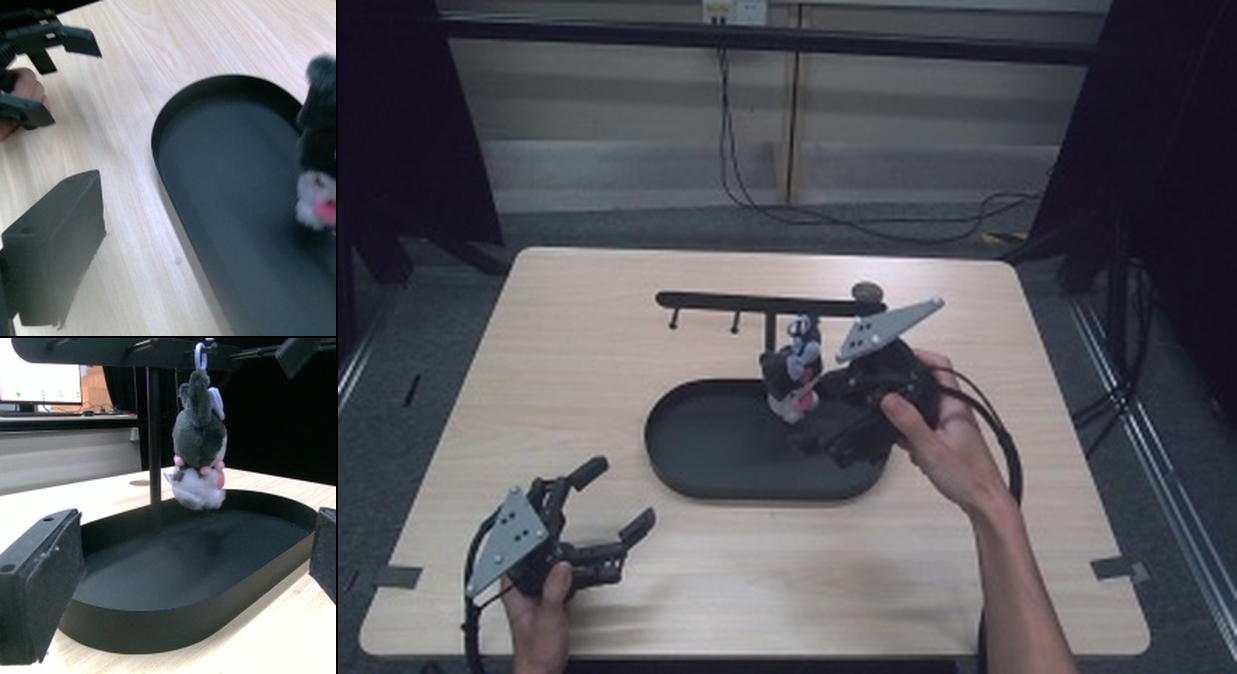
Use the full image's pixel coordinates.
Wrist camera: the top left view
### Find the depth of the spot at pixel column 17, row 147. A rough figure will do.
In camera coordinates, the spot at pixel column 17, row 147 has a depth of 343 millimeters.

### For this image, is the spot at pixel column 316, row 242 less than 120 millimeters away from the camera? (Y/N)
N.

### Depth to the spot at pixel column 226, row 35, please. A rough figure will do.
The spot at pixel column 226, row 35 lies at roughly 390 millimeters from the camera.

### Roughly how much farther back than the spot at pixel column 200, row 228 is the spot at pixel column 56, row 62? A rough figure will do.
The depth gap between the spot at pixel column 200, row 228 and the farther spot at pixel column 56, row 62 is 136 millimeters.

### Quick one: depth of the spot at pixel column 259, row 94? A rough figure will do.
The spot at pixel column 259, row 94 sits 321 millimeters from the camera.

